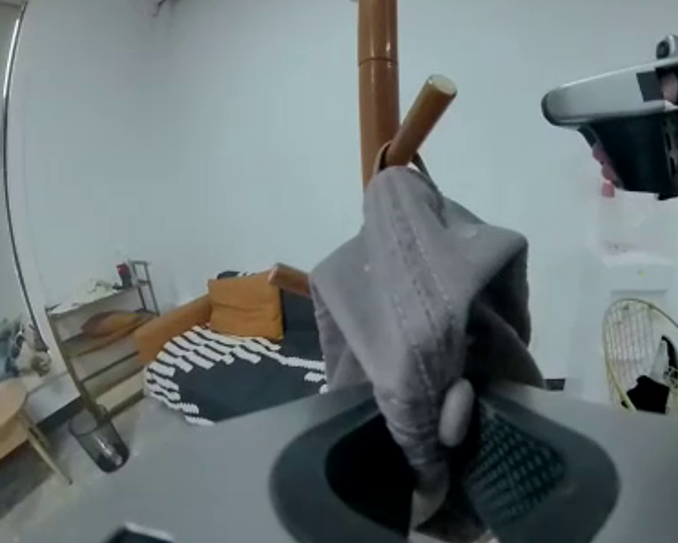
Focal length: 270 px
**distance camera the point at (476, 11)
A: 792 mm
B: 453 mm**
A: 792 mm

**Depth of the point at (250, 228) minus depth of the point at (633, 199)?
A: 685 mm
B: 1076 mm
C: 278 mm
D: 436 mm**
B: 1076 mm

**the point at (330, 55) vs the point at (259, 99), which is further away
A: the point at (259, 99)
B: the point at (330, 55)**
A: the point at (259, 99)

**Depth estimate for the point at (239, 261), please.
A: 1783 mm
B: 1087 mm
C: 662 mm
D: 403 mm**
A: 1783 mm

**How far does the camera sit from the point at (544, 66)?
A: 1053 mm
B: 355 mm
C: 733 mm
D: 510 mm**
C: 733 mm

